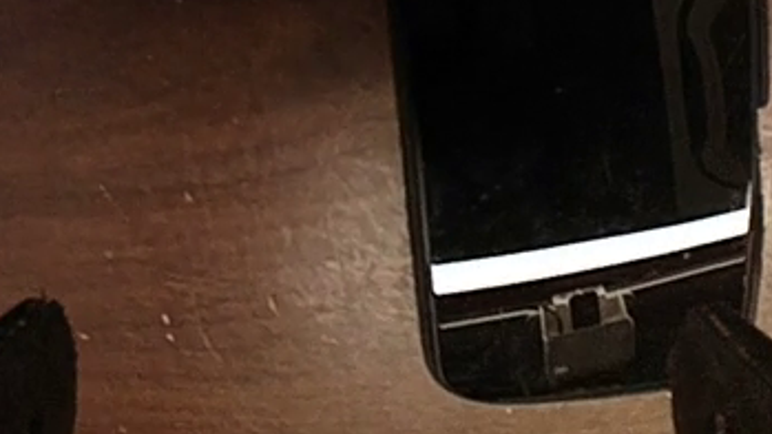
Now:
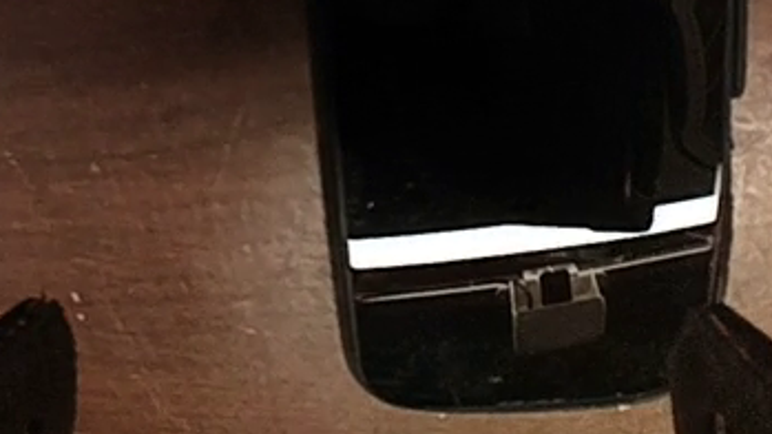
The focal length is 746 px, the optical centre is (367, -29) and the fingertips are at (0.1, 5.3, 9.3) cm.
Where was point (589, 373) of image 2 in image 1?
[641, 361]
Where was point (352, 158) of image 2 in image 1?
[431, 176]
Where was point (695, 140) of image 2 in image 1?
[716, 160]
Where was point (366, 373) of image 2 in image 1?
[444, 370]
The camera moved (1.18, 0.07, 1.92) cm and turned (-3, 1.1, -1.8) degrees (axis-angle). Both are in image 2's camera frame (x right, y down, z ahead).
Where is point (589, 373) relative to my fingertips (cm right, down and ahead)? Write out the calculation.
Match in image 1: (641, 361)
Lens distortion: too large to triangulate
Estimated depth ≈ 13.3 cm
Right of the camera ≈ 4.5 cm
Down from the camera ≈ 8.2 cm
From the fingertips = (right, down, depth) - fingertips = (4.5, 8.2, 13.3) - (0.1, 5.3, 9.3) = (4.4, 2.9, 4.0) cm
Would the fingertips close on that exact spot? no
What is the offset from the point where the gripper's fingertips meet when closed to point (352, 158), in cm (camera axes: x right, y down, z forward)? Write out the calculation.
Match in image 1: (431, 176)
Lens distortion: small
Without the rotation = (431, 176) rotated by (3, -1.1, 1.8) degrees = (410, 136)
Parallax in x = 410 - 352 = 58 px
Pixels from centre = 410 - 367 = 43 px
Depth = (focal length * move right - pixels from centre * move ahead) / parallax = (746 * 1.18 - 43 * 1.92) / 58 = (880.28 - 82.56) / 58 = 797.72 / 58 = 13.8 cm
Right of the camera = (x - centre x) * depth / focal length = (352 - 367) * 13.8 / 746 = -0.3 cm
Down from the camera = (y - centre y) * depth / focal length = (158 - (-29)) * 13.8 / 746 = 3.5 cm
From the fingertips = (right, down, depth) - fingertips = (-0.3, 3.5, 13.8) - (0.1, 5.3, 9.3) = (-0.4, -1.8, 4.5) cm
Would the fingertips close on that exact spot? no
